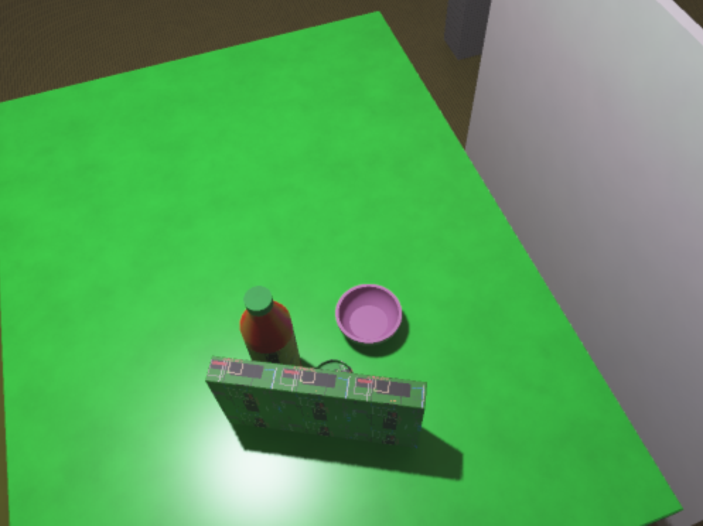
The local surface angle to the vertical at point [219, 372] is 90 degrees.
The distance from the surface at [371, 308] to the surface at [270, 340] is 20.2 centimetres.
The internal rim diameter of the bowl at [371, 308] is 7.9 centimetres.
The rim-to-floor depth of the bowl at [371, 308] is 2.8 centimetres.
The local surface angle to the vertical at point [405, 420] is 0 degrees.
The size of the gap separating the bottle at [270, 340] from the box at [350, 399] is 2.0 centimetres.
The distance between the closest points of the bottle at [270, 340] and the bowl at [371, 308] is 6.0 centimetres.
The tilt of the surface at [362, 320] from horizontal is 0 degrees.
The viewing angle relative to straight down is 33 degrees.
